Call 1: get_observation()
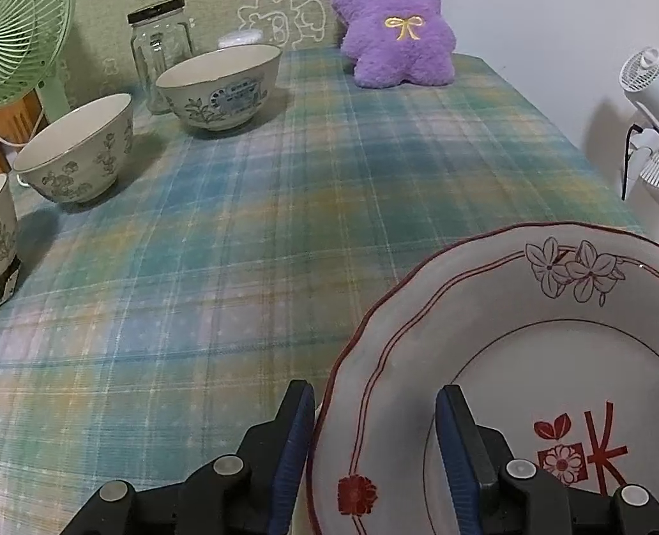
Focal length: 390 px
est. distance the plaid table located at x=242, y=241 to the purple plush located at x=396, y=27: 31 centimetres.
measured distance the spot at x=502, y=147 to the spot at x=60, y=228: 39 centimetres.
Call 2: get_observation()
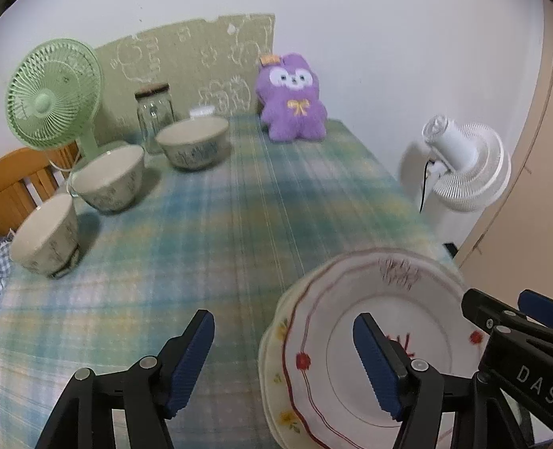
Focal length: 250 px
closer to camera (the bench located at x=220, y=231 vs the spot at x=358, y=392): The spot at x=358, y=392.
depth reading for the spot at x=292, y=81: 43 centimetres.
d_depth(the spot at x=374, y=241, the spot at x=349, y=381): 13 centimetres.
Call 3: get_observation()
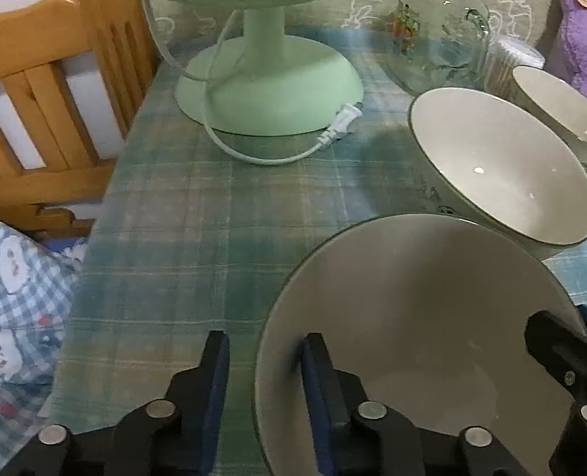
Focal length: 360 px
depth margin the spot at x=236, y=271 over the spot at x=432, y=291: 6 centimetres.
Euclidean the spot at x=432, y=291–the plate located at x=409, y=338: 2 centimetres.
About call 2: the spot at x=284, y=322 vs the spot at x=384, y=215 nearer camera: The spot at x=284, y=322.
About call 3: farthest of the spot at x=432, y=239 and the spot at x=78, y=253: The spot at x=78, y=253.
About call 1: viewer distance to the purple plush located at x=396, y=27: 37 centimetres.
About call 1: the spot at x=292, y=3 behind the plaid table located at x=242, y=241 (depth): 22 centimetres.
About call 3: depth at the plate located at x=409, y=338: 14 centimetres.
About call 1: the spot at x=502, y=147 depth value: 30 centimetres.
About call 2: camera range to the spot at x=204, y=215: 31 centimetres.
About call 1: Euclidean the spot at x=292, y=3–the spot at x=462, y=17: 25 centimetres.
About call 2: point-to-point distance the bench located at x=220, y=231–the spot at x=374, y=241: 19 centimetres.
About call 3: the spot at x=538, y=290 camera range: 12 centimetres.
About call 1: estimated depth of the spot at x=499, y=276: 13 centimetres.
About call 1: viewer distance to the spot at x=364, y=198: 26 centimetres.
